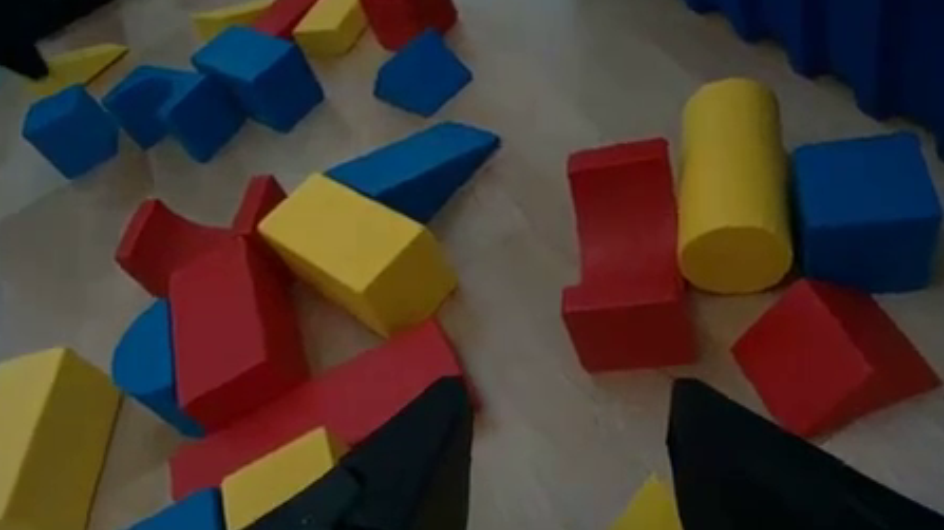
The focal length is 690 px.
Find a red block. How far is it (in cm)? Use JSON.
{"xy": [833, 362], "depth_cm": 15.8}
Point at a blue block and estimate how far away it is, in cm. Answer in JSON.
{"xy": [869, 207], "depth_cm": 16.4}
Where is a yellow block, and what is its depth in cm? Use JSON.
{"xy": [20, 482], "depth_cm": 19.7}
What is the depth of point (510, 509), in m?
0.177
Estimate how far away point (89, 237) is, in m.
0.320
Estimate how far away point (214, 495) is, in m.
0.171
